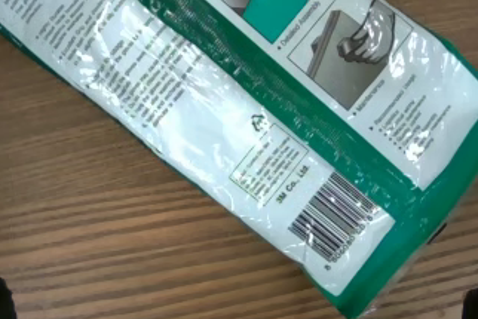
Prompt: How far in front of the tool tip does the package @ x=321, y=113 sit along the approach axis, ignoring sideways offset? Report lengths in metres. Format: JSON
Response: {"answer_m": 0.135}

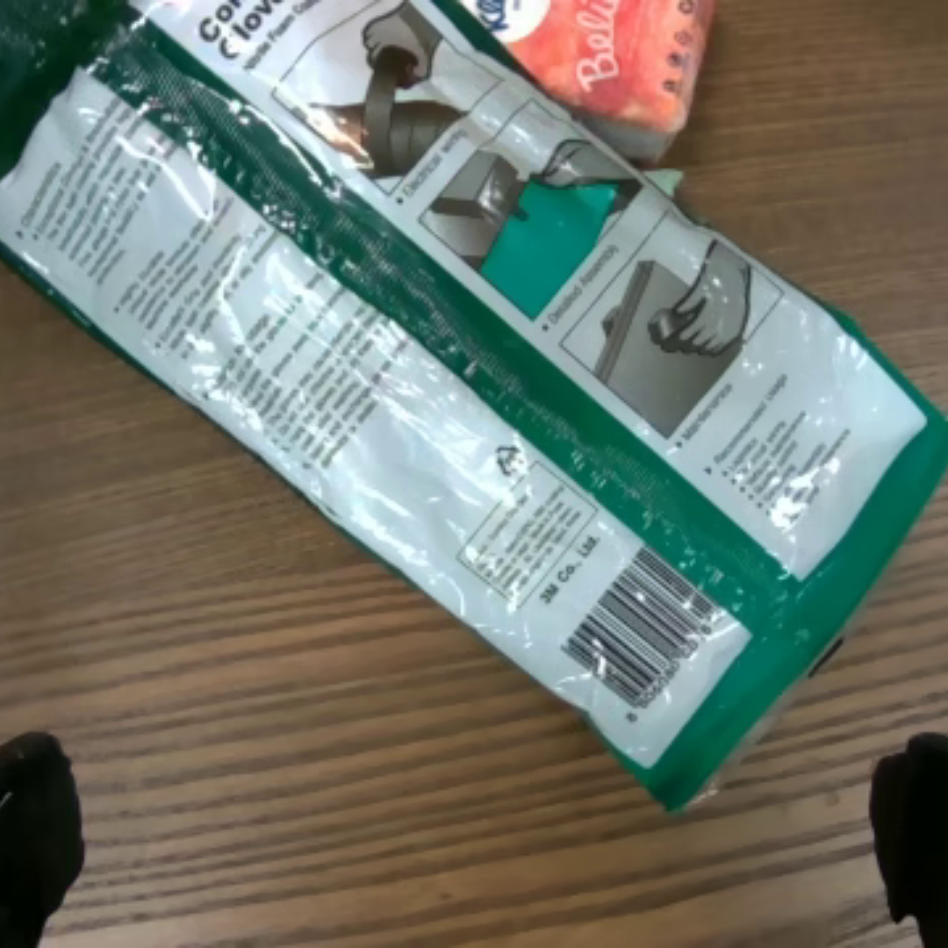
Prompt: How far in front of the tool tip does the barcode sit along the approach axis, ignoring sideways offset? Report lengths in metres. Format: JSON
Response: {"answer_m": 0.120}

